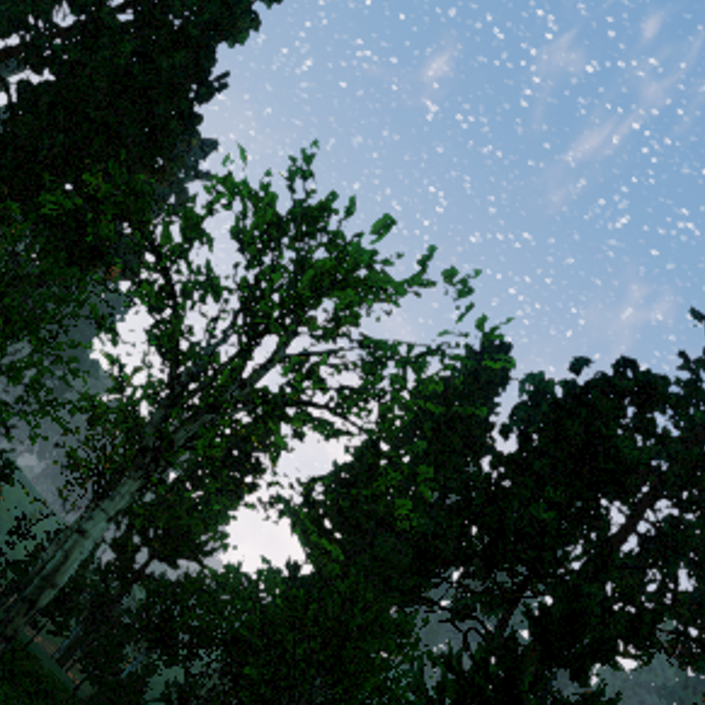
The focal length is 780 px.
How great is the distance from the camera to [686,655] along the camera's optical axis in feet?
157

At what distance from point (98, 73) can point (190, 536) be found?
33.3m

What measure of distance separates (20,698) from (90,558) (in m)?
32.3

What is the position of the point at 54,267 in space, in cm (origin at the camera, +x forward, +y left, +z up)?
(3061, 1237, 350)

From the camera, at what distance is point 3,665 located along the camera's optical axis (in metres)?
25.3

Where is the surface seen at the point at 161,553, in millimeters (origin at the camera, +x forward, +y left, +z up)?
(59969, 15404, -15787)

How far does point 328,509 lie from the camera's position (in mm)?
55816

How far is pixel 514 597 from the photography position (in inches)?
1127

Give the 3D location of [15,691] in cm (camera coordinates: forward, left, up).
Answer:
(2386, 1086, -1081)

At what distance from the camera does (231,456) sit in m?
61.3

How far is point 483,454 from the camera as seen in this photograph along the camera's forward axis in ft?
201

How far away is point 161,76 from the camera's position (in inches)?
1625

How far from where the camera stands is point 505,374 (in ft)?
217

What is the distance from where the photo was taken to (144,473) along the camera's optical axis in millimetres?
27647
